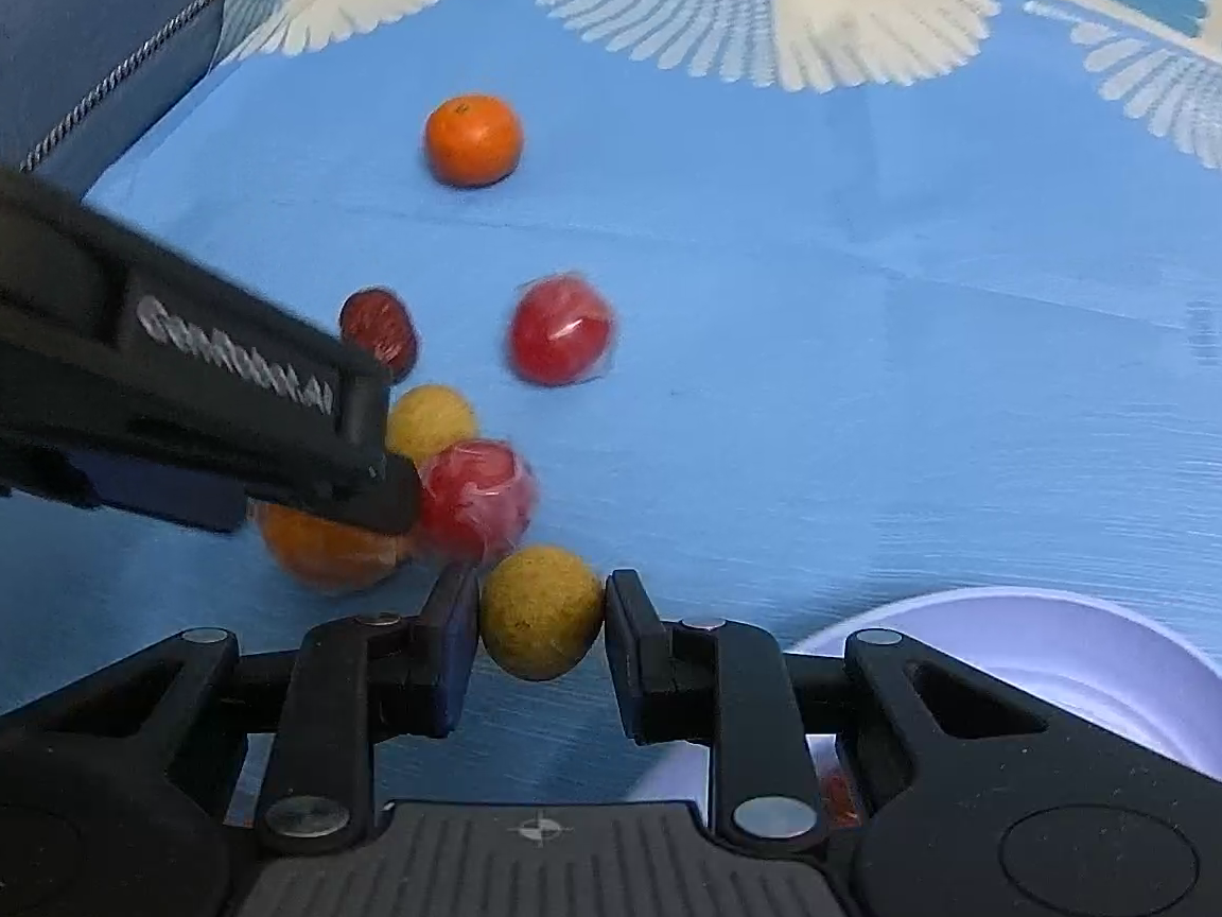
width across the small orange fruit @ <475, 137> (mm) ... 38
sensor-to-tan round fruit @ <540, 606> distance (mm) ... 133
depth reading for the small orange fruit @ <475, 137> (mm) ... 289
